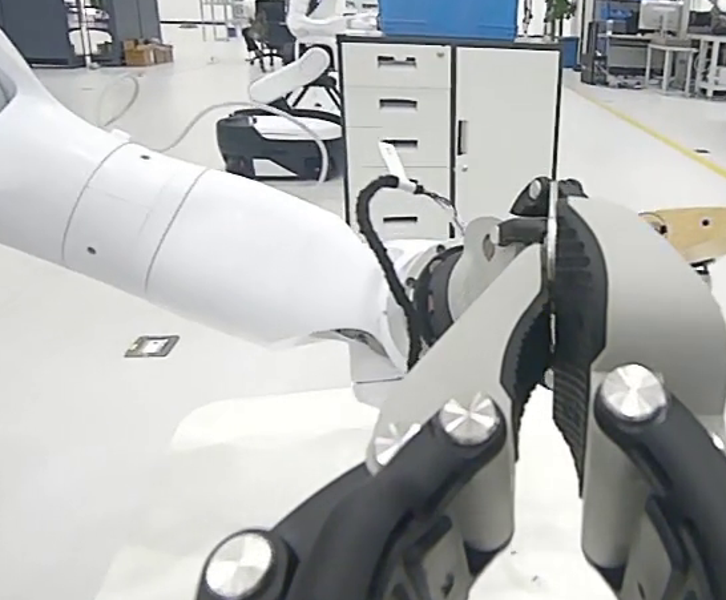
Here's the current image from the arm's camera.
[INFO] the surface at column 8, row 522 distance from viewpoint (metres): 1.38
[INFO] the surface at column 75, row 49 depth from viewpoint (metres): 5.11
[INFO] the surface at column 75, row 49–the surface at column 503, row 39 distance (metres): 4.33
